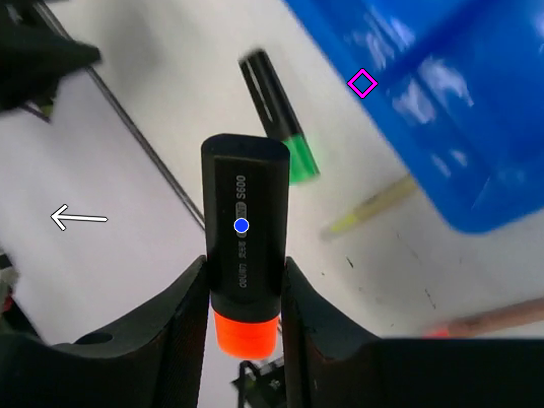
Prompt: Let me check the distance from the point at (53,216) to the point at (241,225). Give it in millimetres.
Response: 579 mm

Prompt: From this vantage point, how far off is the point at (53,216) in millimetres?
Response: 598 mm

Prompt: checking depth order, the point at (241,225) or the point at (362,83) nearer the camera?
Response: the point at (241,225)

